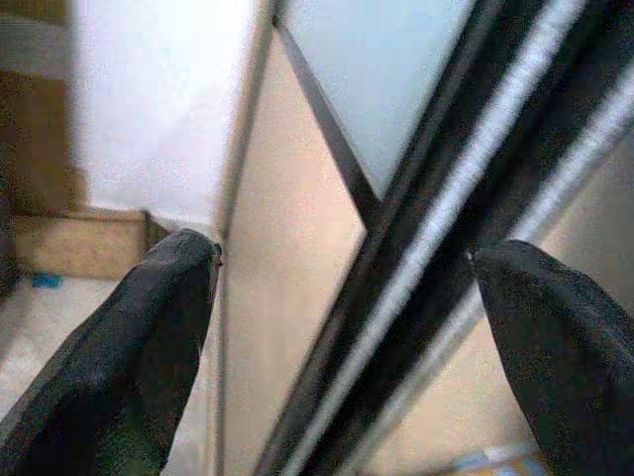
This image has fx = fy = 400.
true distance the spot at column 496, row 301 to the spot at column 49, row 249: 107.2 cm.
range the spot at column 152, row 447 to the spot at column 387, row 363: 20.0 cm.
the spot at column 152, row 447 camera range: 6.7 cm.
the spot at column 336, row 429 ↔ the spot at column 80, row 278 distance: 87.4 cm.
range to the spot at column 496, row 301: 9.2 cm.
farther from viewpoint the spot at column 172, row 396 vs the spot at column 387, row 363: The spot at column 387, row 363.
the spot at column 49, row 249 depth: 93.1 cm.
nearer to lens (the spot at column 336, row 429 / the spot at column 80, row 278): The spot at column 336, row 429.
